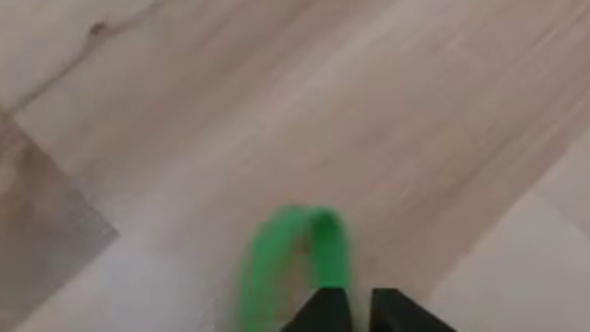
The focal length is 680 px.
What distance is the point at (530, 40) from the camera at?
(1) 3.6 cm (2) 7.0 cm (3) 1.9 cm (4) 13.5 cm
4
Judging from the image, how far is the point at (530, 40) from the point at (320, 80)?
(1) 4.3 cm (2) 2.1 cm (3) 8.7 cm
1
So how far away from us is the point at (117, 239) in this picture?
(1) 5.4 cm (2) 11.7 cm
2
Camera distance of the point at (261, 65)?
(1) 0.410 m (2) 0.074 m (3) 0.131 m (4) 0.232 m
3
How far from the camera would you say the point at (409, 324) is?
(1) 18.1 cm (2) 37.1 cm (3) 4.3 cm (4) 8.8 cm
4
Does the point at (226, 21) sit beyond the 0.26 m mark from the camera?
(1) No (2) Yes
1
